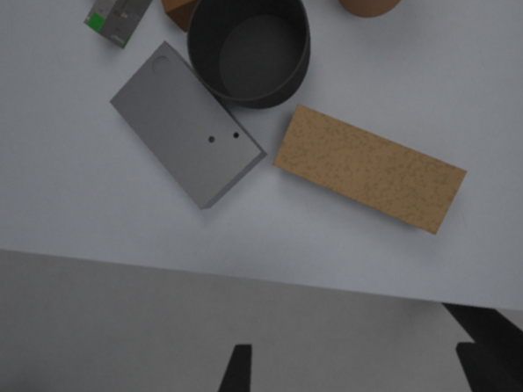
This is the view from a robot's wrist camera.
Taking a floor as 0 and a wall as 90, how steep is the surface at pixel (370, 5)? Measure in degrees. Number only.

89

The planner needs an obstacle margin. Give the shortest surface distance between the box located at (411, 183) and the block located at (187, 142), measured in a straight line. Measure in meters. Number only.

0.018

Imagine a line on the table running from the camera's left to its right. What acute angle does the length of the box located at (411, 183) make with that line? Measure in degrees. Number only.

23

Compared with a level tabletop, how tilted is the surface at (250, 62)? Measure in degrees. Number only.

0

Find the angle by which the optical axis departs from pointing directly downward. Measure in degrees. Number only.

14

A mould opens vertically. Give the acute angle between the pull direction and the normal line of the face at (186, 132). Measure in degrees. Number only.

0

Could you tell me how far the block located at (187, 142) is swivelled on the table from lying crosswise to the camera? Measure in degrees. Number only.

48

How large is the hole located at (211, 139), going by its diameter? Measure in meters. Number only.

0.007

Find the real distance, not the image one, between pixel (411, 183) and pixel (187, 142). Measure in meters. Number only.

0.221

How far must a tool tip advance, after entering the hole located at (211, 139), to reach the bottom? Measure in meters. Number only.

0.010

